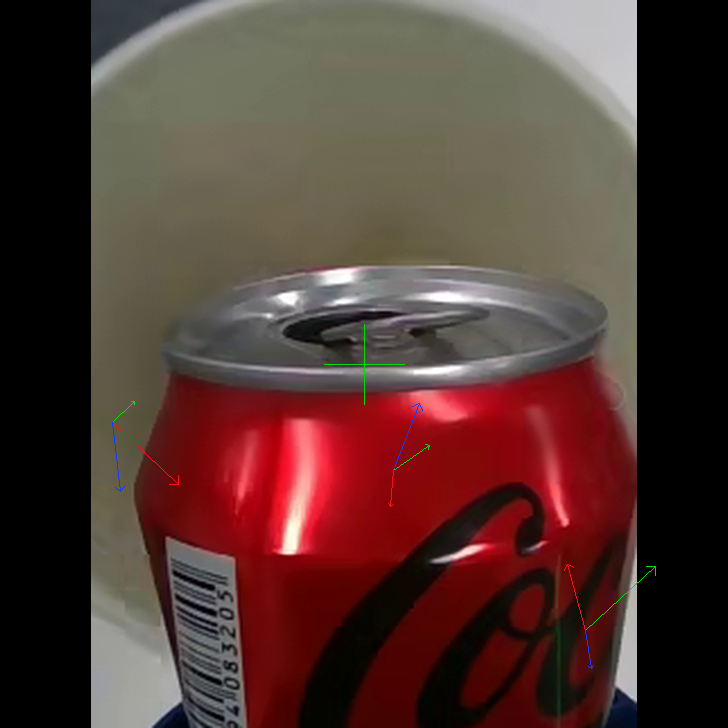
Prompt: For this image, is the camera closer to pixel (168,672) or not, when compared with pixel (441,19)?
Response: Nope

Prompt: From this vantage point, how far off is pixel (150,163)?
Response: About 11.9 in

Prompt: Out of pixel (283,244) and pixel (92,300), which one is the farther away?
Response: Pixel (283,244)

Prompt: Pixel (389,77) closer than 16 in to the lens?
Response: Yep

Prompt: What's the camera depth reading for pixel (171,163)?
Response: About 12.2 in

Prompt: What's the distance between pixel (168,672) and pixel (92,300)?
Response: About 8.9 in

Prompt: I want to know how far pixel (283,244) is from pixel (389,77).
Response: About 4.3 in

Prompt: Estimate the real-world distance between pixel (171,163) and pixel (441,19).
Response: About 4.0 in

